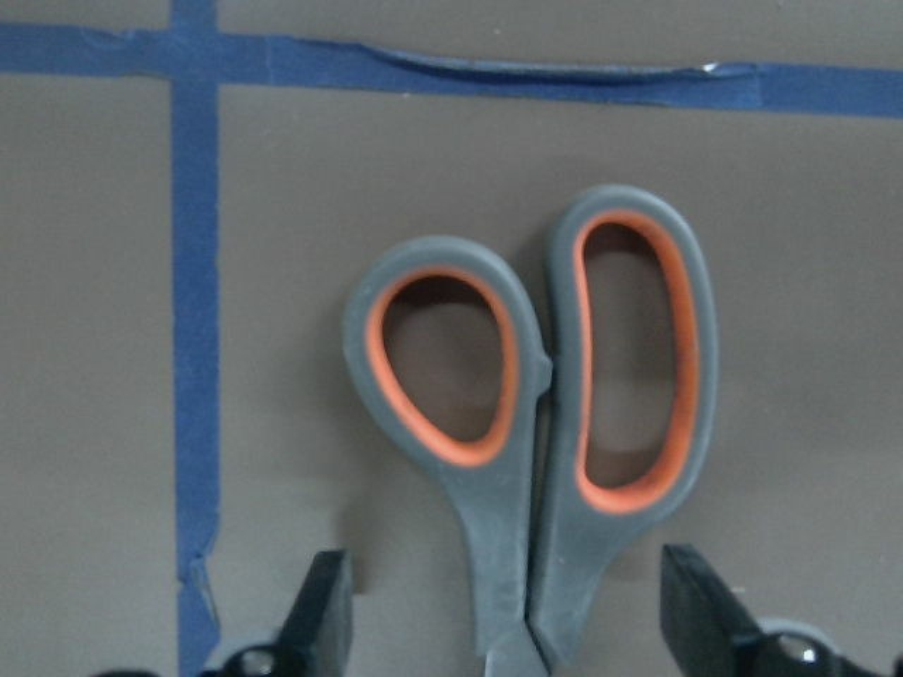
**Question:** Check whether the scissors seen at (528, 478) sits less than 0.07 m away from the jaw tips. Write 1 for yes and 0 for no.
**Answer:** 1

